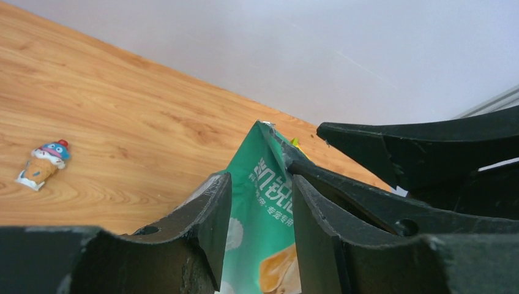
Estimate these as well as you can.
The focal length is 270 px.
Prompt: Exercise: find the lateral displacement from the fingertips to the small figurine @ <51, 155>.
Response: Left 0.303 meters.

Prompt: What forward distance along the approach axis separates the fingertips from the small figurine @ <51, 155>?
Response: 0.146 meters.

